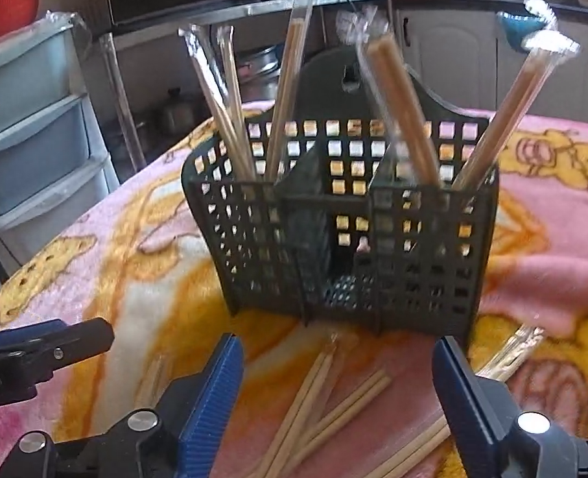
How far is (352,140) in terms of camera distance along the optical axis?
0.837 ft

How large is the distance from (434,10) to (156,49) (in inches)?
40.77

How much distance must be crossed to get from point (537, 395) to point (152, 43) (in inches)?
52.56

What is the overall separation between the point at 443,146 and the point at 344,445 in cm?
18.6

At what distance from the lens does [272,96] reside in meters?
1.083

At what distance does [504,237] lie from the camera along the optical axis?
0.299m

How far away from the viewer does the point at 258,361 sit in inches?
9.71

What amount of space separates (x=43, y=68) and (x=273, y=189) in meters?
0.730

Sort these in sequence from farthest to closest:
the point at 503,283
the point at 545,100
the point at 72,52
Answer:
the point at 545,100, the point at 72,52, the point at 503,283

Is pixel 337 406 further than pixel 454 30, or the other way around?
pixel 454 30

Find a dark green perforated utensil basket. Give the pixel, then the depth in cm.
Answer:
(341, 241), 30.2 cm

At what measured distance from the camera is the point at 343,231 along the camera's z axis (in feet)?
0.955

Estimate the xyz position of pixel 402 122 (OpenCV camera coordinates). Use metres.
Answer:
(0.043, -0.047, 0.153)

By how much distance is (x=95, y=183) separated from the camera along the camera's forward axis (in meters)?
0.823

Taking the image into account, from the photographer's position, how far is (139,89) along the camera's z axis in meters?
1.146

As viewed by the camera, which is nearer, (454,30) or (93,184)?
(93,184)

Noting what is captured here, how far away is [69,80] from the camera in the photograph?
0.719 meters

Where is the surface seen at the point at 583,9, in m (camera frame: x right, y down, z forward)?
(0.950, -0.797, 0.912)
